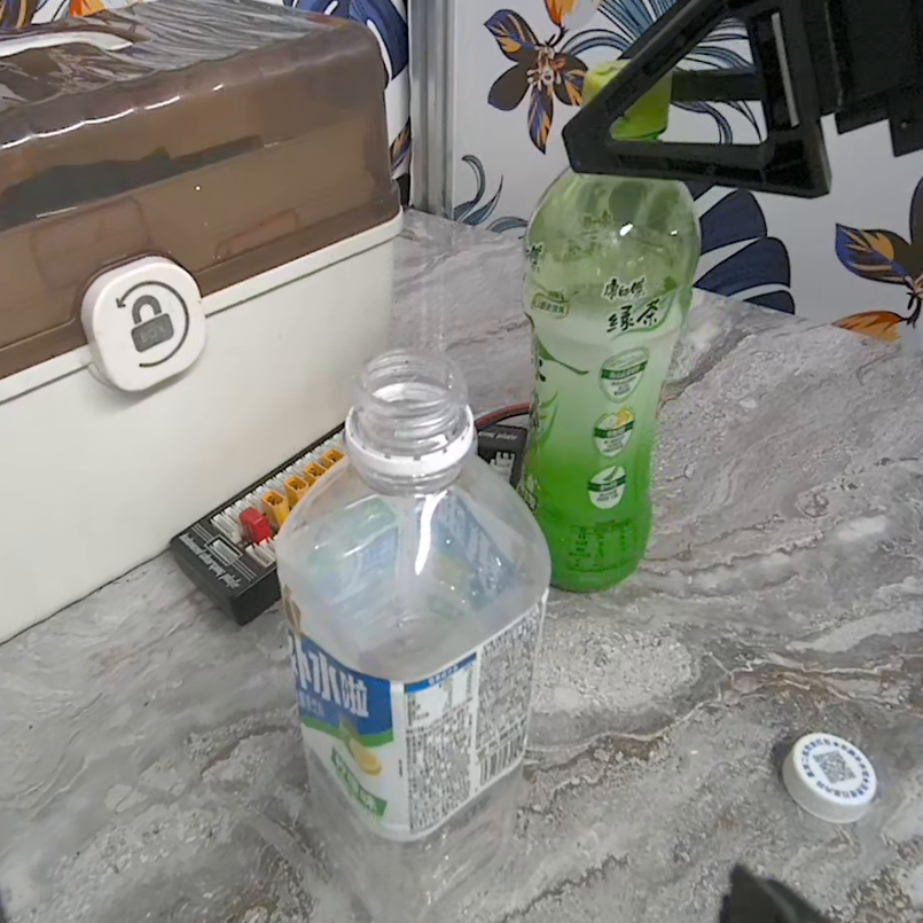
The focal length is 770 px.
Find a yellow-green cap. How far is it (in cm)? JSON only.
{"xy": [648, 116], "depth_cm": 27.5}
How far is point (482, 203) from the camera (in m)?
0.814
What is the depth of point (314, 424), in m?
0.440
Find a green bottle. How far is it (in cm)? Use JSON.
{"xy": [617, 226], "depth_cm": 28.6}
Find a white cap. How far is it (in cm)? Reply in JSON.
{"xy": [831, 771], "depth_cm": 30.1}
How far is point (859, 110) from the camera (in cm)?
24.0
